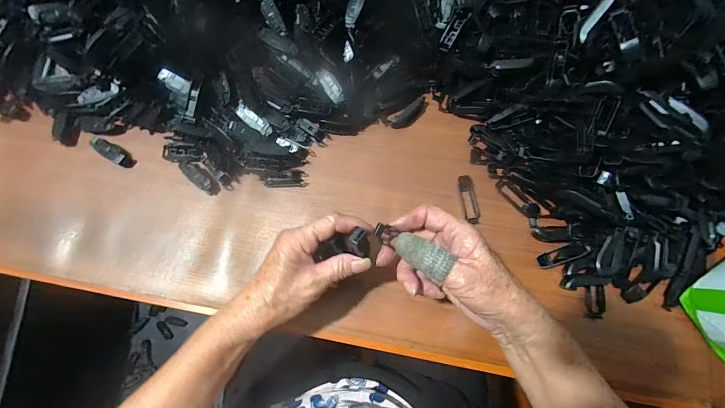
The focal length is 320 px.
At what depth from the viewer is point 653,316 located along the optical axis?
351 mm

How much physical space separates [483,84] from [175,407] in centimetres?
44.1

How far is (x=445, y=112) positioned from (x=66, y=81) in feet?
1.578

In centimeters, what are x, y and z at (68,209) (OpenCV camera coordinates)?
(-35.3, 0.7, 38.6)

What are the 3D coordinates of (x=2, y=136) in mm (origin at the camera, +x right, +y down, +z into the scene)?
(-461, -86, 412)

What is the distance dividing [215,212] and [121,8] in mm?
244

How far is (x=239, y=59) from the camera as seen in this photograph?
37.9 cm

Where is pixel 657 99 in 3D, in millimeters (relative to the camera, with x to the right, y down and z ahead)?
(302, -107, 329)

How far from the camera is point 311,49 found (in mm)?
384

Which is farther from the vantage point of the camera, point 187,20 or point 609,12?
point 187,20

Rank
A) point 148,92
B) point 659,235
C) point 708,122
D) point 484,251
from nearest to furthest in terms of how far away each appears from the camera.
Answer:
point 484,251, point 708,122, point 659,235, point 148,92

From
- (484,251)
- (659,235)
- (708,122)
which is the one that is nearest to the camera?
(484,251)

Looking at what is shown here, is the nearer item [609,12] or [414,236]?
[414,236]

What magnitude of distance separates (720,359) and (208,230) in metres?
0.583

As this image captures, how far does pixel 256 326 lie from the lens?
26.3cm

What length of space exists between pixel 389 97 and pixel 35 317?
2.664 ft

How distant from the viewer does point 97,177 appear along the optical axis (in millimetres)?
398

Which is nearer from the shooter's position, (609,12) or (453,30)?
(609,12)

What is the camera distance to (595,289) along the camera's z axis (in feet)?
1.170

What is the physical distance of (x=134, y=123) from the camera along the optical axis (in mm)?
403

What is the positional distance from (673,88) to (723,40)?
5.0 cm

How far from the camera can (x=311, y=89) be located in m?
0.381

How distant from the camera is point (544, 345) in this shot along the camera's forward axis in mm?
251
